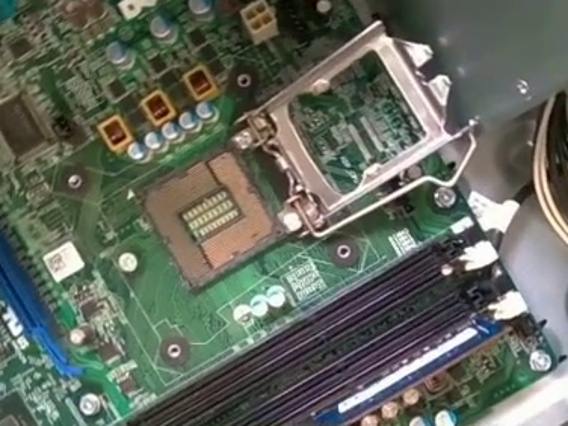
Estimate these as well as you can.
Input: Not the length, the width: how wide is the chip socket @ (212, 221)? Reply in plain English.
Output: Something like 3.9 centimetres.
